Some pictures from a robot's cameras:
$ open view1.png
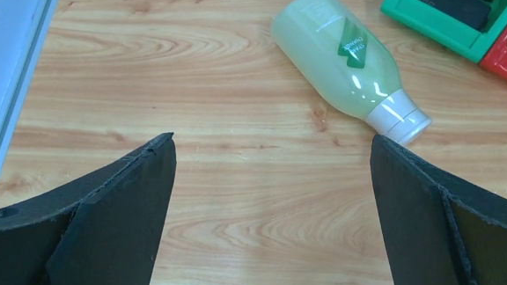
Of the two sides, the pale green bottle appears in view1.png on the right.
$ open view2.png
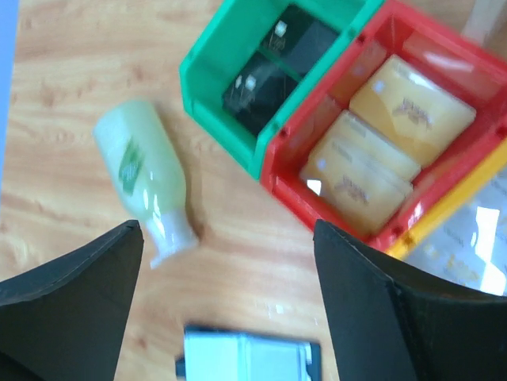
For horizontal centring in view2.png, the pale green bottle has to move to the right.
